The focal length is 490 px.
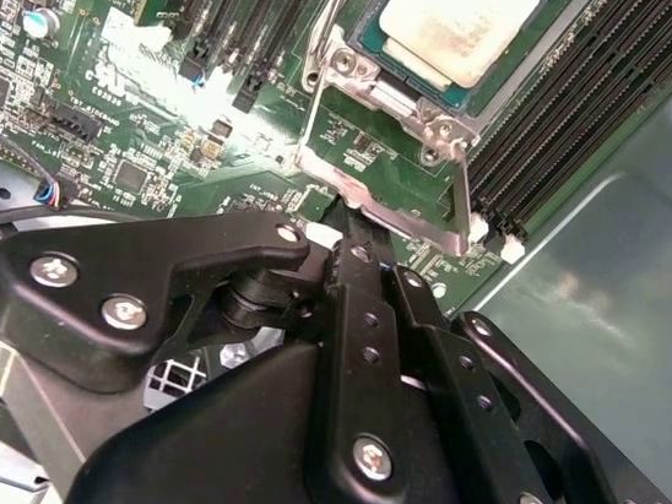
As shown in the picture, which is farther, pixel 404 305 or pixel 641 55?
pixel 641 55

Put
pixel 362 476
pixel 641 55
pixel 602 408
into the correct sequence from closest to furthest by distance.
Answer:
1. pixel 362 476
2. pixel 602 408
3. pixel 641 55

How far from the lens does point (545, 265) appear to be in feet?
0.687

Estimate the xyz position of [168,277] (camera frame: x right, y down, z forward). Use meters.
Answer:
(-0.028, 0.004, 0.080)

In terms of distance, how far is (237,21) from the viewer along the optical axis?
166 mm

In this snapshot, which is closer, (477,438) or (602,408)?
(477,438)

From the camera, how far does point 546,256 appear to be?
21.1 centimetres

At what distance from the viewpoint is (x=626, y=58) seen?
0.179m

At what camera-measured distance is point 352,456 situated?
2.41 inches

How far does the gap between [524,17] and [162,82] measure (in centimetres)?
13.0

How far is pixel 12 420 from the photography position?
0.071 meters

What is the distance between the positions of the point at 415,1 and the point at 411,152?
5.7 cm

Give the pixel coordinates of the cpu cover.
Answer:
(461, 209)

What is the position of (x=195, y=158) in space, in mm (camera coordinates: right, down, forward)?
(-57, -38, 195)

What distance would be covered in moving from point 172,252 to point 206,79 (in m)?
0.097

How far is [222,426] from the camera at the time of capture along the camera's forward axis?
0.064 meters

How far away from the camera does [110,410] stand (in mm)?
66

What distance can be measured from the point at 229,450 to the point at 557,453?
0.226 feet
